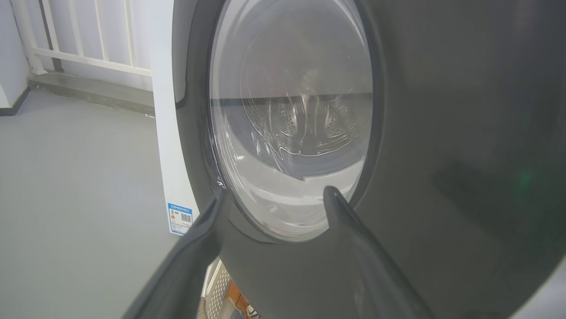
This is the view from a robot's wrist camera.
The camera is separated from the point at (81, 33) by 1110 millimetres.
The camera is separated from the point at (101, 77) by 1287 millimetres.
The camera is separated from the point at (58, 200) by 644 millimetres.
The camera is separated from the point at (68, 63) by 1246 millimetres.
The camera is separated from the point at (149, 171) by 841 millimetres.
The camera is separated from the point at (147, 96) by 1272 millimetres.
